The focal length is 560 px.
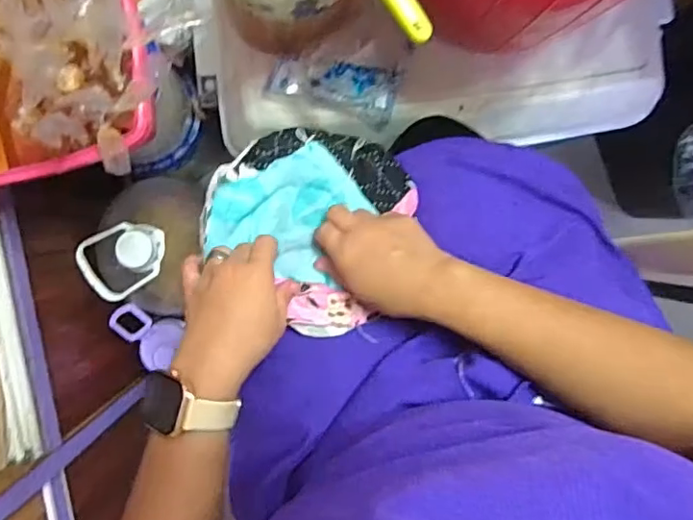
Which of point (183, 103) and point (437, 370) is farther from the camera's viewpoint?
point (183, 103)

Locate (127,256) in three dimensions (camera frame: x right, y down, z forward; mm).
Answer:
(-236, -5, 593)

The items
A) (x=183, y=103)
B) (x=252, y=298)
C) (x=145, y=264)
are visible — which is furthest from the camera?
(x=183, y=103)

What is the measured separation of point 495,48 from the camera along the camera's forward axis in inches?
21.43

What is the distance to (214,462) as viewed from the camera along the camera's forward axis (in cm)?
38.6

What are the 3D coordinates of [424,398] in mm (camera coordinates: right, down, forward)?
(55, 99, 416)

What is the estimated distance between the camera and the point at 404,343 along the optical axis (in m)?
0.45

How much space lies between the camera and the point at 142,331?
2.291 feet

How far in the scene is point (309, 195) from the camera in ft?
1.59

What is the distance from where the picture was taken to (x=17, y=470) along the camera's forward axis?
1.645 feet

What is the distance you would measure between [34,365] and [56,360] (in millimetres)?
110

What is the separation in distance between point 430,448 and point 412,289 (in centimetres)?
14.7

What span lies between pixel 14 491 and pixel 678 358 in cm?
48.9

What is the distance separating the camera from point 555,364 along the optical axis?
0.38 meters

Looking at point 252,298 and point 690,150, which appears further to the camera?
point 690,150

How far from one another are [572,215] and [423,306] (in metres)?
0.14

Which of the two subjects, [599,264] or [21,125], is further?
[599,264]

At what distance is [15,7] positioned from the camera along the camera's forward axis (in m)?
0.34

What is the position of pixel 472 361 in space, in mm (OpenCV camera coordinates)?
(89, 72, 415)

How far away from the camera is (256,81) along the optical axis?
1.960ft

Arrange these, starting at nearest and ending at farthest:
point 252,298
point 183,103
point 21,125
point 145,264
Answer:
point 21,125, point 252,298, point 145,264, point 183,103

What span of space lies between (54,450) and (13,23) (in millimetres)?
382

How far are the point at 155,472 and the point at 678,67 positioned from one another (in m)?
0.71
